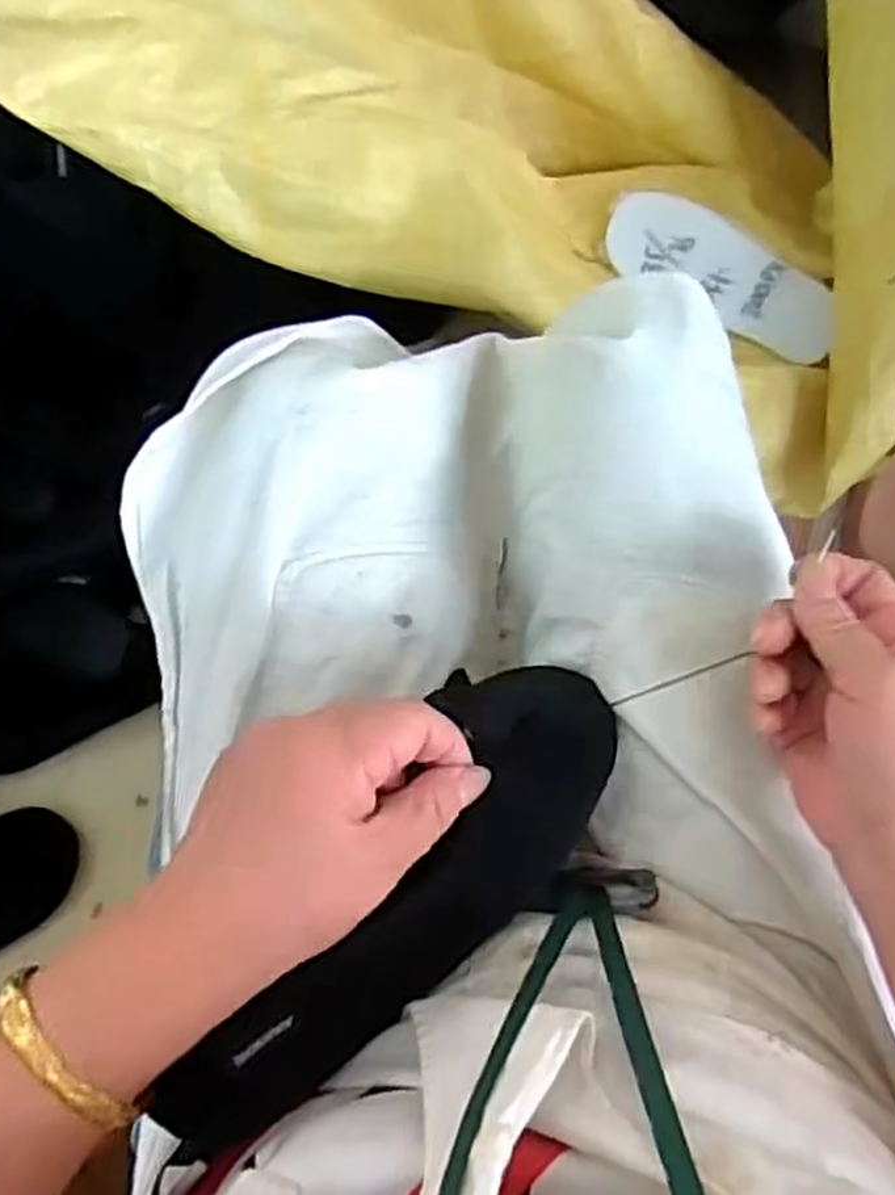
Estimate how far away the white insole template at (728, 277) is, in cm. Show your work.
Edges: (610, 214), (830, 331)
True size across the line of sight ≈ 19.3 cm
Size in the image = √((830 - 610)² + (331 - 214)²) = 249 px
Focal length ≈ 920 px
Distance = focal length × true size / size in the image = 920 × 19.3 / 249 = 71.3 cm
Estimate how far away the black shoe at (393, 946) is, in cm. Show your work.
Edges: (557, 669), (207, 1161)
True size across the line of sight ≈ 23.8 cm
Size in the image = √((557 - 207)² + (1161 - 669)²) = 604 px
Distance = focal length × true size / size in the image = 920 × 23.8 / 604 = 36.3 cm
